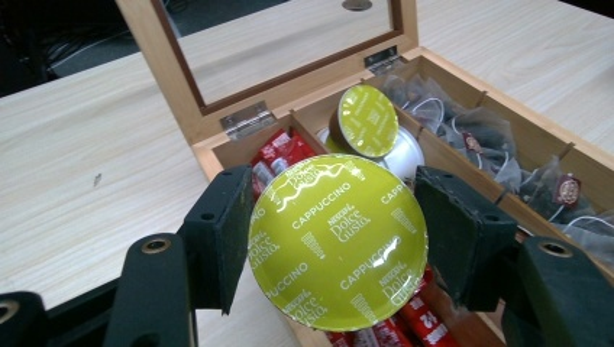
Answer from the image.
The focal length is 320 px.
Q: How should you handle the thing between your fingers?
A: Grip the rim gently; don't puncture the foil.
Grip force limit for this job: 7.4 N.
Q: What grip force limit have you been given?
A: 7.4 N
Q: Estimate how far the point at (316, 149) lies from the capsule @ (336, 242) in the physical scene. (in m) Tell me briefly.
A: Around 0.150 meters, point to point.
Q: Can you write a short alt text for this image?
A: A robot gripper holds a green-lidded cappuccino capsule above an open wooden box of drink supplies.
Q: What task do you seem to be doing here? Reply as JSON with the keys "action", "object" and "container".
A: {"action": "picking or placing", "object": "coffee capsule", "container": "wooden compartment box"}
